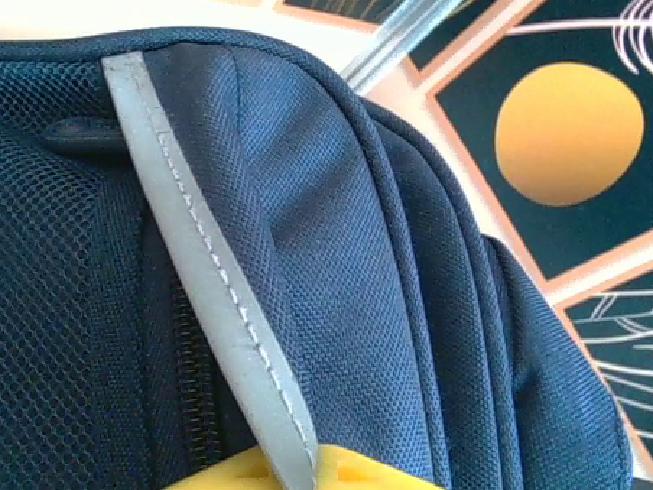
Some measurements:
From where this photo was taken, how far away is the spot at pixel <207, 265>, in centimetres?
The depth is 8.6 cm.
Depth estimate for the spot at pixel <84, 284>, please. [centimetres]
The depth is 10.2 cm.
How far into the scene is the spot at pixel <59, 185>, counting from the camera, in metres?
Around 0.107 m.
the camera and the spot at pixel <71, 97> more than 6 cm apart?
yes
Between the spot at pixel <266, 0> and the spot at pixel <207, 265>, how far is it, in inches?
Close to 25.3 in.
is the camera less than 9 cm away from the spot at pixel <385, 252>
no
